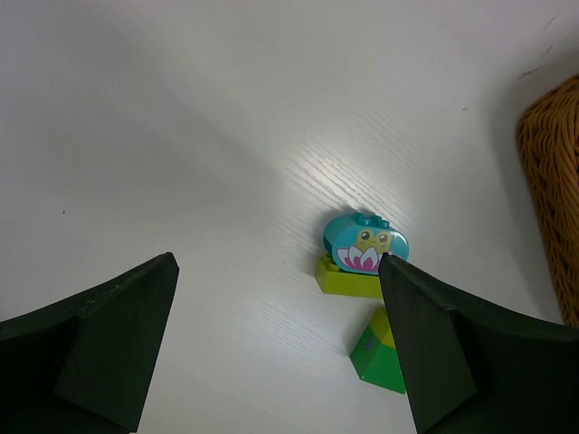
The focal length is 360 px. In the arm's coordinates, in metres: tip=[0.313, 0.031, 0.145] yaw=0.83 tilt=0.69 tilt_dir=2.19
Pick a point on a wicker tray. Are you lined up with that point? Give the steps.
Wicker tray: pixel (547, 128)
Where the gripper would land if it went straight down: (253, 207)
Error right in the picture ≈ 0.220 m
Error up in the picture ≈ 0.059 m
Picture right, in the arm's axes = (cos(yaw), sin(yaw)) = (cos(0.83), sin(0.83)) = (0.675, 0.738)
Picture up, in the arm's axes = (-sin(yaw), cos(yaw)) = (-0.738, 0.675)
Move = error right · picture right + error up · picture up = 0.220 · (0.675, 0.738) + 0.059 · (-0.738, 0.675) = (0.105, 0.202) m
Target = tip + move = (0.313, 0.031) + (0.105, 0.202) = (0.418, 0.233) m
Distance to move = √(0.105² + 0.202²) = 0.228 m
Lined up (within 0.02 m)? 0.228 ≥ 0.02, so no
